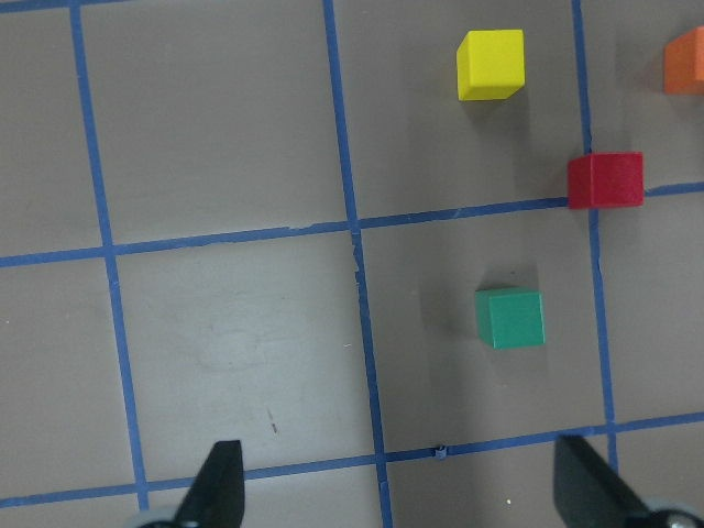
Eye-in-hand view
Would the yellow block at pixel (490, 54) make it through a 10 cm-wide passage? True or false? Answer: True
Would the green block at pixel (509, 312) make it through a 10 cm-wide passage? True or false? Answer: True
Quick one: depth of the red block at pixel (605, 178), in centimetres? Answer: Around 46.0 cm
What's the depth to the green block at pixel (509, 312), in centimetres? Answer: Around 46.2 cm
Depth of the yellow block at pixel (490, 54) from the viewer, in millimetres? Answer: Around 448 mm
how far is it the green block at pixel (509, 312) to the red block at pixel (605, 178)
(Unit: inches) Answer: Around 5.8 in
